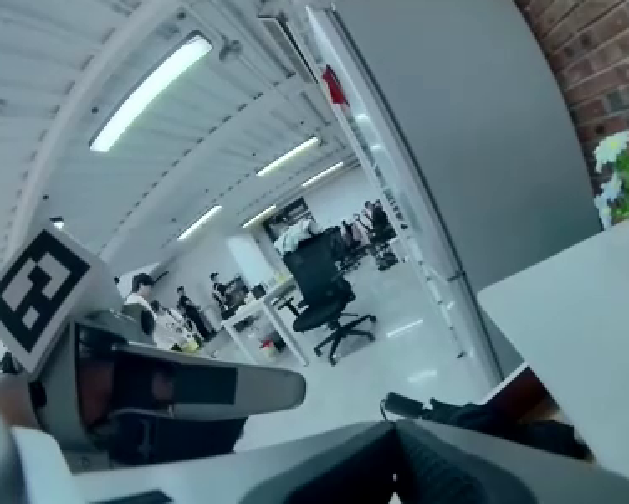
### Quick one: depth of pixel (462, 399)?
36.6 in

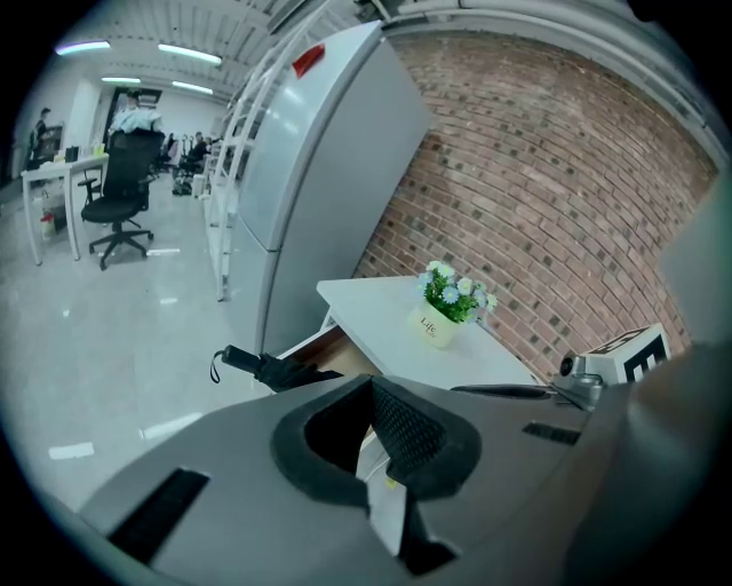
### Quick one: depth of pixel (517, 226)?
22.1 in

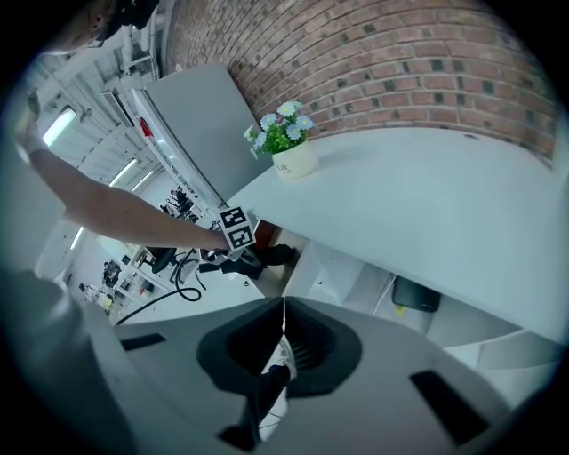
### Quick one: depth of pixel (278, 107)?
24.5 in

